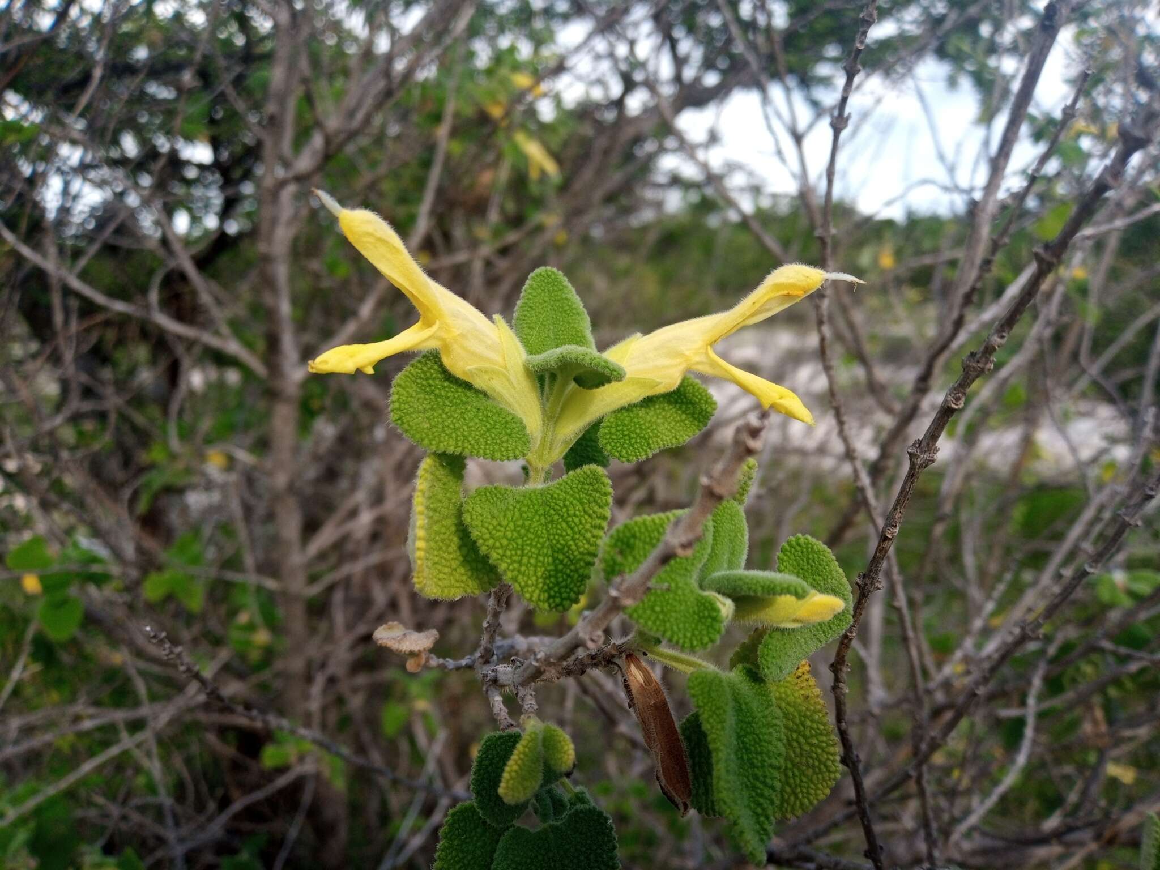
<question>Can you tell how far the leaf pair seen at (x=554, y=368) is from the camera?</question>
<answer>About 11.2 centimeters.</answer>
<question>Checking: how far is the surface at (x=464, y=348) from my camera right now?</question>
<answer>It's about 11.5 centimeters away.</answer>
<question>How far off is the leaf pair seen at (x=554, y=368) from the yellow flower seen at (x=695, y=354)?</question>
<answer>About 1.9 centimeters apart.</answer>
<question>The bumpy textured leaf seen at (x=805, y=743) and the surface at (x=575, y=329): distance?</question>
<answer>Just about 6.0 centimeters.</answer>
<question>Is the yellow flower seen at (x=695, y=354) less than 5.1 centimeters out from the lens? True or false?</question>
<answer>False.</answer>
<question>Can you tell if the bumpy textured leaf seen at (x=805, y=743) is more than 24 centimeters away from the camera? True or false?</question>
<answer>False.</answer>
